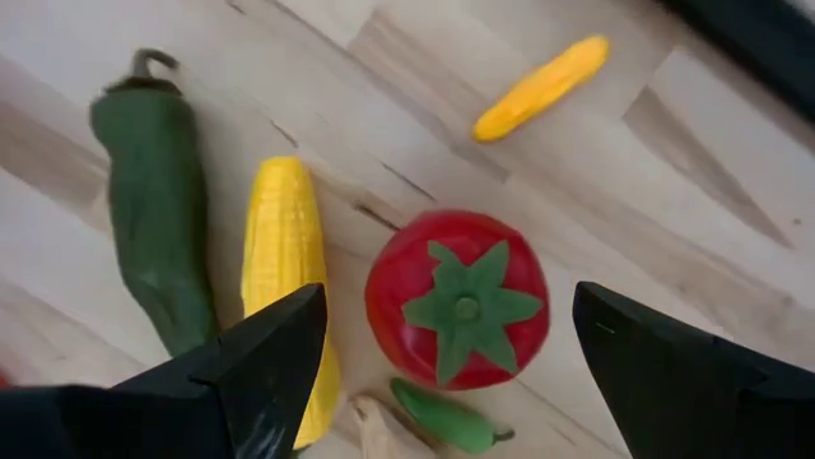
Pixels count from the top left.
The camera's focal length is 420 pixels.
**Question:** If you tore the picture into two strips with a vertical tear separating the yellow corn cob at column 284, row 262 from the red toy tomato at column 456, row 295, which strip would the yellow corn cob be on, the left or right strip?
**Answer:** left

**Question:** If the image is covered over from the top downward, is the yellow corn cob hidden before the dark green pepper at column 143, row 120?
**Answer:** no

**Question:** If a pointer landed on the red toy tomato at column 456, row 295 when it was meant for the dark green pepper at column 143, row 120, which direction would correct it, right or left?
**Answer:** left

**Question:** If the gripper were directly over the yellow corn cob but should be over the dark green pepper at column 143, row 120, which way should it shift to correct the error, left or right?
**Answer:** left

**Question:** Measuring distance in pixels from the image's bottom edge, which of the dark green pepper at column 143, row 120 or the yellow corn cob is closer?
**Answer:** the yellow corn cob

